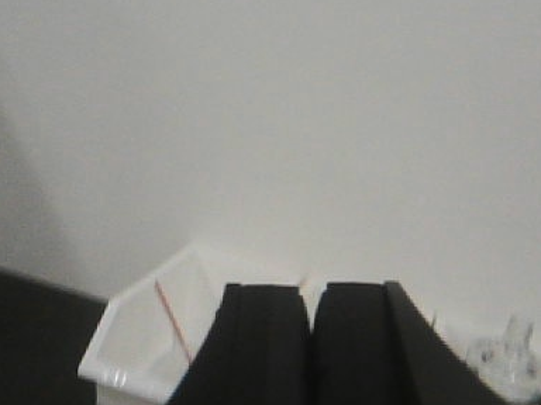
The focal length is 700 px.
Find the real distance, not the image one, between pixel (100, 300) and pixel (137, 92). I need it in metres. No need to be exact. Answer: ~0.29 m
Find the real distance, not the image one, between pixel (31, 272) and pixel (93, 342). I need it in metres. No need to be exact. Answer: ~0.32 m
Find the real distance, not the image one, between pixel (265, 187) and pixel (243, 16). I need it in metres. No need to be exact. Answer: ~0.21 m
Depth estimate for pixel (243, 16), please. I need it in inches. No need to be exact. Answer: ~32 in
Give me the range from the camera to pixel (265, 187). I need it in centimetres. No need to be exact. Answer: ~85 cm
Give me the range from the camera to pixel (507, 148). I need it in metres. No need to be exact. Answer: ~0.75 m
